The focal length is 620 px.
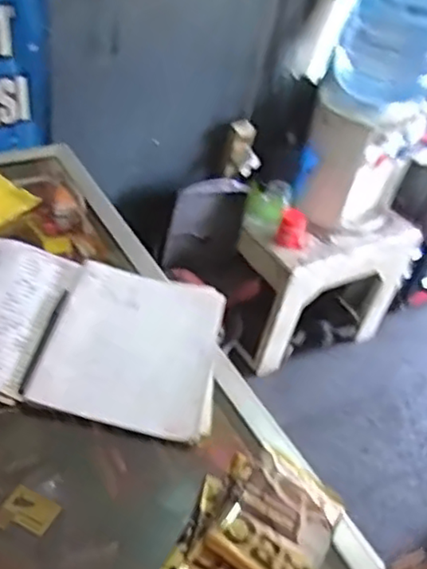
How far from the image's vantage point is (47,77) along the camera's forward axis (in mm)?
1472

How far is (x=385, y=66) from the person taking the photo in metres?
1.781

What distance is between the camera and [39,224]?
34.66 inches

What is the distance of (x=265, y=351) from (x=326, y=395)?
24.8 centimetres

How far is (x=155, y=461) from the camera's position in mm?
622

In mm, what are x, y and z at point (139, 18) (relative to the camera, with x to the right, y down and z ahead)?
(-176, -562, 1522)

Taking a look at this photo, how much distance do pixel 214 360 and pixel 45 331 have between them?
0.559 feet

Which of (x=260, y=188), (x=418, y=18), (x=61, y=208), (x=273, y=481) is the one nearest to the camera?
(x=273, y=481)

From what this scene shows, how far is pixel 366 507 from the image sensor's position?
1.676 metres

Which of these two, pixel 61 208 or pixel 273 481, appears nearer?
pixel 273 481

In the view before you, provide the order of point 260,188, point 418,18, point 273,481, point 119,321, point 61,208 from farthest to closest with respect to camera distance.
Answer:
point 260,188 > point 418,18 > point 61,208 > point 119,321 > point 273,481

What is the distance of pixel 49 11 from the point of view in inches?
55.12

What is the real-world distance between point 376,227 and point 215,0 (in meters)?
0.797

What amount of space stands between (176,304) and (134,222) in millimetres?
1155

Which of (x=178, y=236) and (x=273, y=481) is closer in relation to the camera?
(x=273, y=481)

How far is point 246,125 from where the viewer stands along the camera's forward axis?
1.804 meters

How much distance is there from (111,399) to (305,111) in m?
1.405

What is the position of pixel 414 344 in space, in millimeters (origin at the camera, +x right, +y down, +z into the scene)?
(696, 233, 2323)

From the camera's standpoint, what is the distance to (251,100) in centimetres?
178.5

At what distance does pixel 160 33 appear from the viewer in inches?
61.63

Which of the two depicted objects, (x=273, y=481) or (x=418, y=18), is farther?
(x=418, y=18)

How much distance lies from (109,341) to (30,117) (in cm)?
103.7

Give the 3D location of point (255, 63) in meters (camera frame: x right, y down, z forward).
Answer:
(0.087, -0.522, 1.735)
